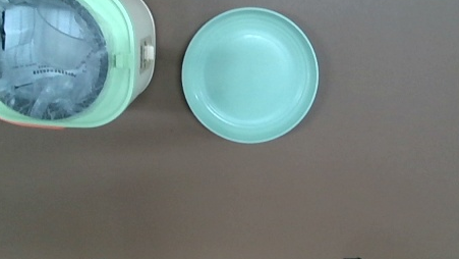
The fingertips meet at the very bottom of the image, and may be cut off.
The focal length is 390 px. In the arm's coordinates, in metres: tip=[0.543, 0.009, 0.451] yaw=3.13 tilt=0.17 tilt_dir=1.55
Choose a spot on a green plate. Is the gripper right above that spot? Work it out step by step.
Green plate: pixel (248, 65)
Spot straight below the gripper: (249, 68)
Gap right in the picture: about -0.001 m
Gap up in the picture: about 0.004 m
Picture right, in the arm's axes = (cos(yaw), sin(yaw)) = (cos(3.13), sin(3.13)) = (-1.000, 0.012)
Picture up, in the arm's axes = (-sin(yaw), cos(yaw)) = (-0.012, -1.000)
Move = gap right * picture right + gap up * picture up = -0.001 * (-1.000, 0.012) + 0.004 * (-0.012, -1.000) = (0.001, -0.004) m
New position = tip + move = (0.543, 0.009) + (0.001, -0.004) = (0.544, 0.005) m
Length of the move = sqrt(0.001^2 + (-0.004)^2) = 0.004 m
Lined up (within 0.02 m)? 0.004 < 0.02, so yes
